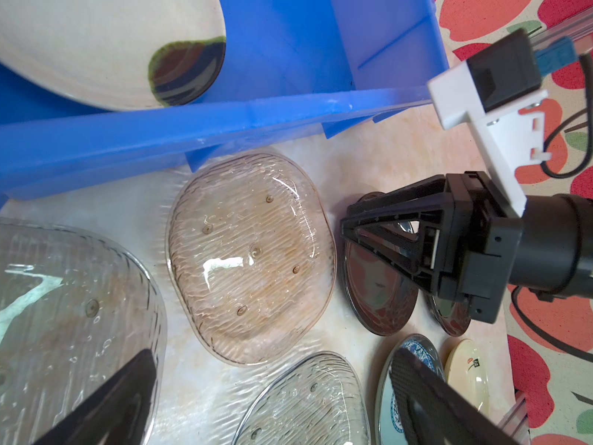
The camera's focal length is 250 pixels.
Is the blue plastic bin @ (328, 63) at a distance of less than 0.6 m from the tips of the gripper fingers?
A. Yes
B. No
A
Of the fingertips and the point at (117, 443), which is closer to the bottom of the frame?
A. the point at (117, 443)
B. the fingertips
A
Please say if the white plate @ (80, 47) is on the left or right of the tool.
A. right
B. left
B
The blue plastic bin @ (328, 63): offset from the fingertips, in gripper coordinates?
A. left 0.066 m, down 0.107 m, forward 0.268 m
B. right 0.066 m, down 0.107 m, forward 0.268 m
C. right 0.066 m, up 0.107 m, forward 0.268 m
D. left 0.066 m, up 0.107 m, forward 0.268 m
C
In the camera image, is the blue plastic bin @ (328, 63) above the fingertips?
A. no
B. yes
B
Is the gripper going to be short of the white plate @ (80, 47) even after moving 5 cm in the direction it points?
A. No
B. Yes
B
